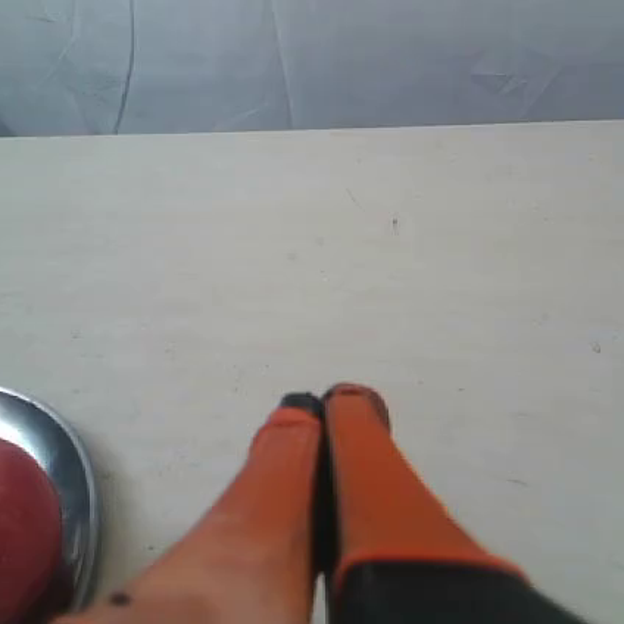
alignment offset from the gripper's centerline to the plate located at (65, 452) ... Left 13.1 cm, down 15.4 cm.
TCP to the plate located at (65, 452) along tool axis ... 21.4 cm.
